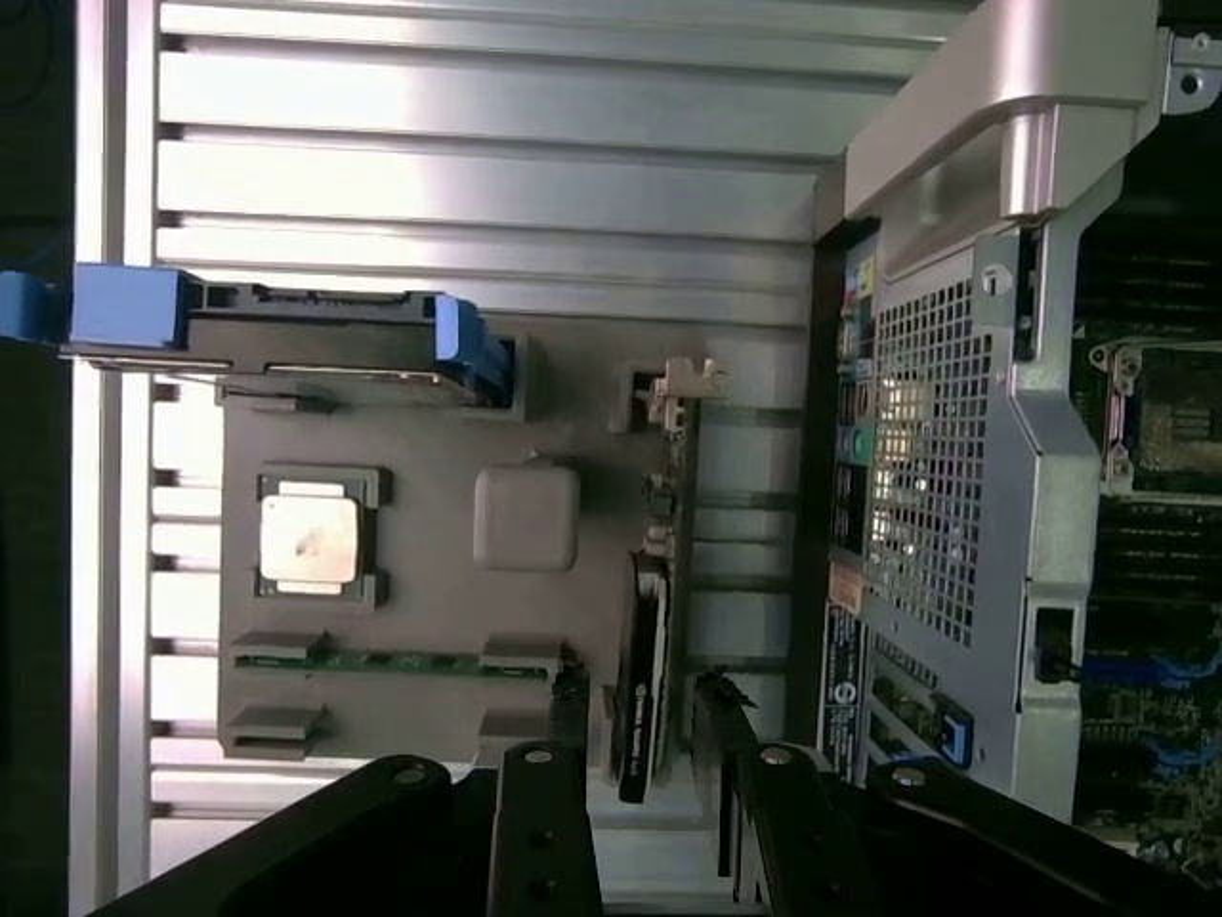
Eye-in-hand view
**Hey, how wide's the square silver CPU socket near (308,533), in cm?**
4.3

**Give the depth of the square silver CPU socket near (308,533) relative to the camera. Answer in cm.**
33.0

